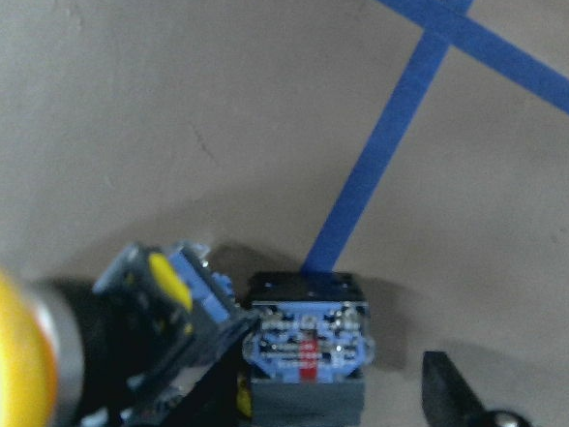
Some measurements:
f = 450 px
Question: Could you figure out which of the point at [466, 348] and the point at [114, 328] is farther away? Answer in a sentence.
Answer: I think the point at [466, 348].

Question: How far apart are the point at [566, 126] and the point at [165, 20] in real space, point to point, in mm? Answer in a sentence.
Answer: I'd say 138 millimeters.

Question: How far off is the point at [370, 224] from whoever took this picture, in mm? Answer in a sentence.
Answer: It's about 154 millimeters away.

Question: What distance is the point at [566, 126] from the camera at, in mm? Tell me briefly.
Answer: Close to 152 millimeters.

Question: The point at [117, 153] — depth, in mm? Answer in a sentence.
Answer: It's roughly 144 millimeters from the lens.

